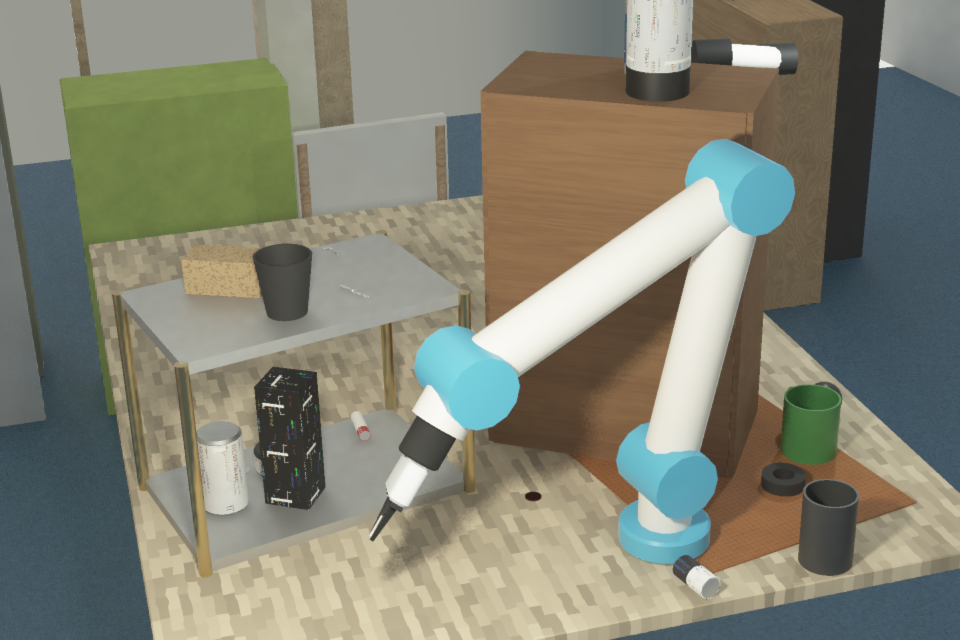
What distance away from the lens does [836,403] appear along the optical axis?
2.339 metres

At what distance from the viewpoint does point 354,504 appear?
2.229m

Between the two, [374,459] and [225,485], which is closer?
[225,485]

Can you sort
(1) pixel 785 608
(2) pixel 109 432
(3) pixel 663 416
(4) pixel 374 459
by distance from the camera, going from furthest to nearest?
(2) pixel 109 432
(1) pixel 785 608
(4) pixel 374 459
(3) pixel 663 416

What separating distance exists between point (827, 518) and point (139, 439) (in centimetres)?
98.8

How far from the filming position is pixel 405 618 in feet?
6.598

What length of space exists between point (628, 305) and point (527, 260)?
161mm

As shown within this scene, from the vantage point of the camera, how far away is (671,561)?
6.875 feet

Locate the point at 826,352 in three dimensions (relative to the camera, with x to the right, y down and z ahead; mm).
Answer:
(1052, 99, 4705)

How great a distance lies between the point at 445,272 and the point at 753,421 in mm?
793

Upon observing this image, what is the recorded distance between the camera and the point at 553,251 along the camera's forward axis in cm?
223.5

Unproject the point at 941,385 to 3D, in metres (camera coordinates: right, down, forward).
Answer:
(1.340, 0.190, 4.499)

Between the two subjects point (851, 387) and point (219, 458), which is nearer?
point (219, 458)

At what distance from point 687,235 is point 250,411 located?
903 mm

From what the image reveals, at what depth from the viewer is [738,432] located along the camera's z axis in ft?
7.531

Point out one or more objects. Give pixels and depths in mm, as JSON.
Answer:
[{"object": "battery", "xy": [360, 426], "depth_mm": 2398}]

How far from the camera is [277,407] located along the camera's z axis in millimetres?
2156

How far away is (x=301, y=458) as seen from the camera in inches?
85.90
